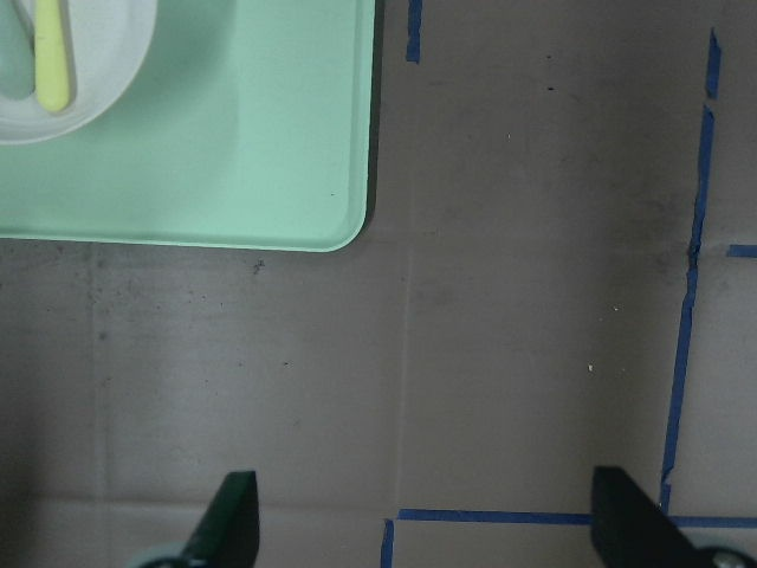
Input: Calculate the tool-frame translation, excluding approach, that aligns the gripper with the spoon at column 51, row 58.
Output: left: 25.8 cm, up: 19.9 cm
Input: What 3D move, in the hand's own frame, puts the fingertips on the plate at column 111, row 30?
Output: left: 21.5 cm, up: 22.2 cm, forward: 27.0 cm
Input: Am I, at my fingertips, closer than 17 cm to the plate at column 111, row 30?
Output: no
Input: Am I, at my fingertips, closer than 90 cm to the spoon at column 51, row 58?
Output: yes
